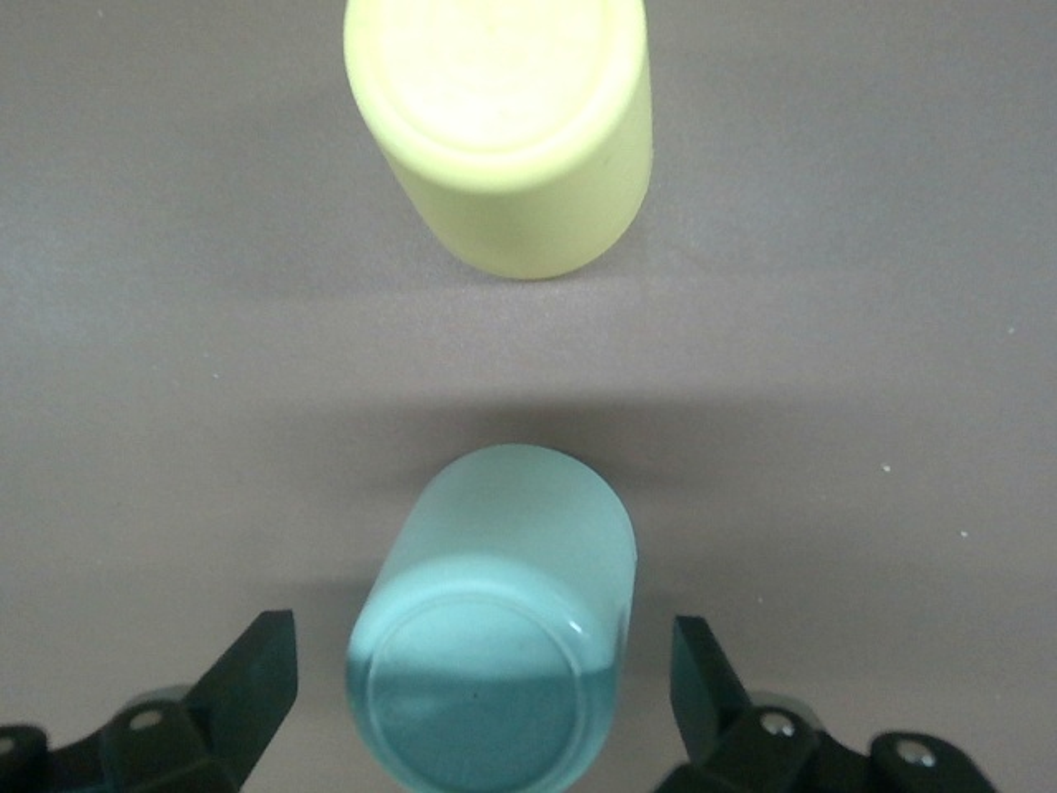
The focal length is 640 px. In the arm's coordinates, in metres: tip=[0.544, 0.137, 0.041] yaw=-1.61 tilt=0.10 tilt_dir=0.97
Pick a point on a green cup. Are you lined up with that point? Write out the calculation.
Green cup: at (496, 630)
Spot straight below the gripper: (490, 631)
Offset right in the picture ≈ 0.007 m
Offset up in the picture ≈ 0.018 m
Picture right, in the arm's axes = (cos(yaw), sin(yaw)) = (cos(-1.61), sin(-1.61)) = (-0.039, -0.999)
Picture up, in the arm's axes = (-sin(yaw), cos(yaw)) = (0.999, -0.039)
Move = offset right × picture right + offset up × picture up = 0.007 × (-0.039, -0.999) + 0.018 × (0.999, -0.039) = (0.018, -0.008) m
Goal = tip + move = (0.544, 0.137) + (0.018, -0.008) = (0.562, 0.129) m
Length of the move = √(0.018² + (-0.008)²) = 0.01970 m
Lined up (within 0.02 m)? 0.01970 < 0.02, so yes
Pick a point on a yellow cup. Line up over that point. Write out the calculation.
Yellow cup: at (506, 132)
Spot straight below the gripper: (490, 631)
Offset right in the picture ≈ 0.010 m
Offset up in the picture ≈ 0.111 m
Picture right, in the arm's axes = (cos(yaw), sin(yaw)) = (cos(-1.61), sin(-1.61)) = (-0.039, -0.999)
Picture up, in the arm's axes = (-sin(yaw), cos(yaw)) = (0.999, -0.039)
Move = offset right × picture right + offset up × picture up = 0.010 × (-0.039, -0.999) + 0.111 × (0.999, -0.039) = (0.110, -0.014) m
Goal = tip + move = (0.544, 0.137) + (0.110, -0.014) = (0.654, 0.123) m
Length of the move = √(0.110² + (-0.014)²) = 0.111 m
Lined up before moving (within 0.02 m)? 0.111 ≥ 0.02, so no
